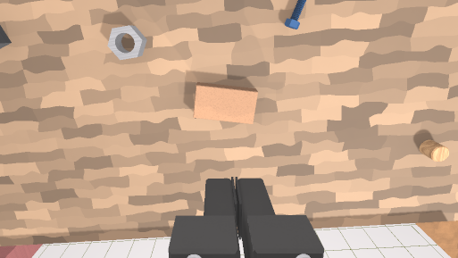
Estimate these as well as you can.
Prompt: Along the approach direction, how far must the gripper still advance to reach the nut?
[A] 111 mm
[B] 189 mm
Response: B

Prompt: Horizontally speaking, is the cylinder right of the tool tip?
[A] Yes
[B] No
Response: A

Prompt: What forward distance along the tool axis separates the fingertips from the cylinder?
[A] 90 mm
[B] 363 mm
[C] 45 mm
[D] 181 mm
Response: D

